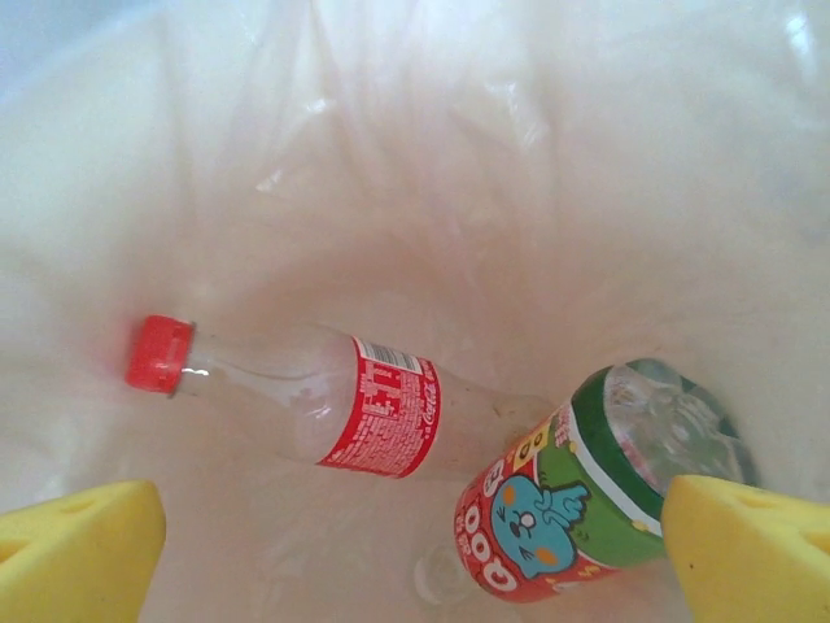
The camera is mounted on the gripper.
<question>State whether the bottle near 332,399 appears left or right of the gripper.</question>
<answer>left</answer>
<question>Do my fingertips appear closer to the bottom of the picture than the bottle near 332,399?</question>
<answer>yes</answer>
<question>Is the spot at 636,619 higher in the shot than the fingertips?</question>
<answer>no</answer>
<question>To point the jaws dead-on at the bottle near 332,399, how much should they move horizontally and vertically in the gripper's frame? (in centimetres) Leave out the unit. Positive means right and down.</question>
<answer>[-3.2, 5.3]</answer>
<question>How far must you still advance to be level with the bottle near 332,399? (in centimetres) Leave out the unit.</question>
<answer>10.7</answer>
